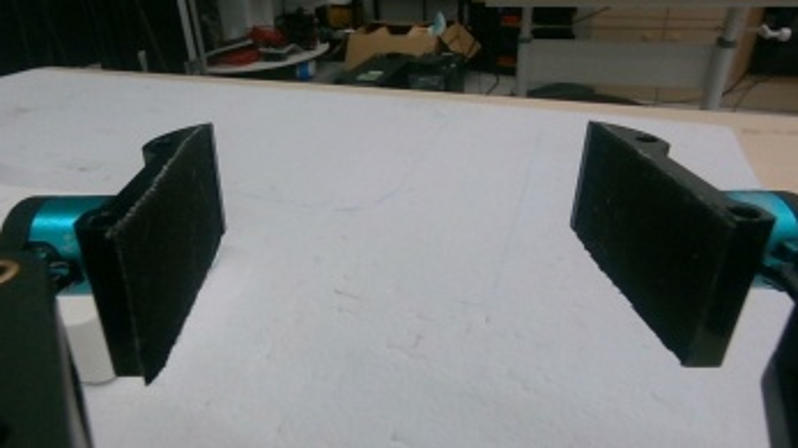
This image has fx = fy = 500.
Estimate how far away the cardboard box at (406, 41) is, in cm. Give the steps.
True size: about 67.5 cm
Endpoints: (348, 48), (469, 34)
Apparent size = sqrt((469 - 348)^2 + (48 - 34)^2) = 122 px
Distance = focal length * true size / apparent size = 500 * 67.5 / 122 = 276.6 cm
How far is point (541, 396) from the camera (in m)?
0.169
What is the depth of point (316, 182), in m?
0.319
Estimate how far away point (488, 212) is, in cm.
27.4
